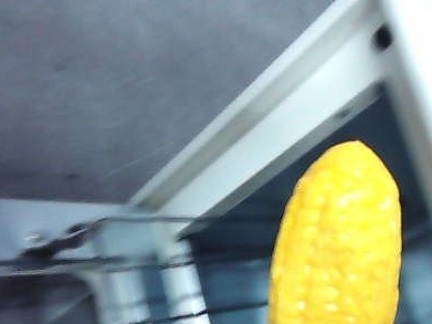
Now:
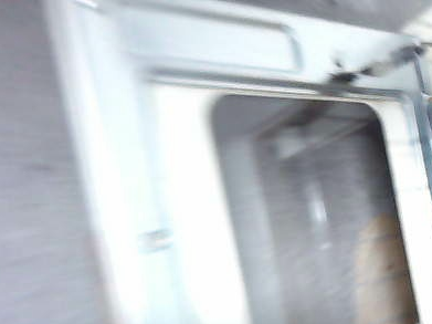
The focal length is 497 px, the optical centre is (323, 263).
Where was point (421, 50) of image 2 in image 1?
[144, 220]
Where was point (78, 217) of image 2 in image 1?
out of view
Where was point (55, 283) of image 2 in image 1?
out of view
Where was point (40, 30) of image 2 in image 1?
out of view
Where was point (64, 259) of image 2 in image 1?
out of view
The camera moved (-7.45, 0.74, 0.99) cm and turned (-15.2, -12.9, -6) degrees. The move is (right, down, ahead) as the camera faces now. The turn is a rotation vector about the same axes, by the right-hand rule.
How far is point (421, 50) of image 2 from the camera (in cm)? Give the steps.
Same point in image 1: (144, 220)
Lens distortion: small
Without the rotation = (144, 220) rotated by (15.2, 12.9, 6) degrees = (268, 73)
Parallax in x = 268 - 421 = -153 px
Pixels from centre = 268 - 323 = -55 px
Depth = (focal length * move right - pixels from centre * move ahead) / parallax = (497 * (-7.45) - (-55) * 0.99) / (-153) = (-3702.65 - (-54.45)) / (-153) = -3648.2 / (-153) = 23.8 cm
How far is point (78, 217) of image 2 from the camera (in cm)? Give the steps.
Same point in image 1: out of view, so can't triangulate
Depth ~ 18.3 cm
